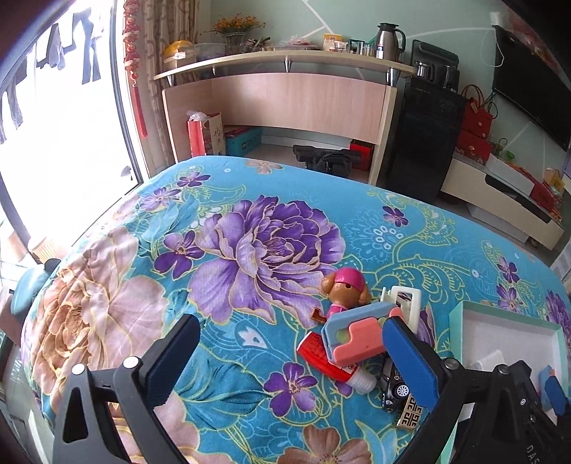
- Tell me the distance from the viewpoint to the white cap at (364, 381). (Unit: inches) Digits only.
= 5.9
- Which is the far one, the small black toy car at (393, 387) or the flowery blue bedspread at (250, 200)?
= flowery blue bedspread
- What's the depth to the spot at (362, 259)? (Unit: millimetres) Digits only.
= 257
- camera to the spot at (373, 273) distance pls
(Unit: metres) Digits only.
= 0.243
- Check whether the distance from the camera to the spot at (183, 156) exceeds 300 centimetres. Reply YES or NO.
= NO.
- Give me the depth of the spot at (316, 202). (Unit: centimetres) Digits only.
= 33.0
